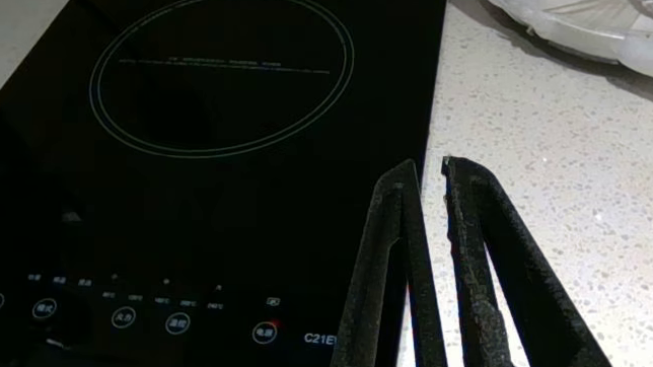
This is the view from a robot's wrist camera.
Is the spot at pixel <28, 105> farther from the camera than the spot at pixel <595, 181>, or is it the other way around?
The spot at pixel <28, 105>.
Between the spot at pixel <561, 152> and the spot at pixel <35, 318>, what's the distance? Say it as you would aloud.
Thirty-two centimetres.
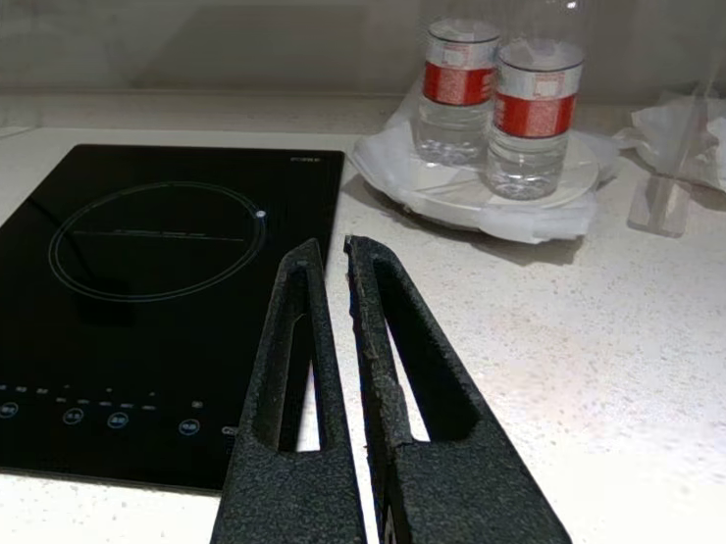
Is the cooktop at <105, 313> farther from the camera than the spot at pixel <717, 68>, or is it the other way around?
The spot at pixel <717, 68>.
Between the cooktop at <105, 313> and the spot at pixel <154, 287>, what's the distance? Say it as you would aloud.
Four centimetres.
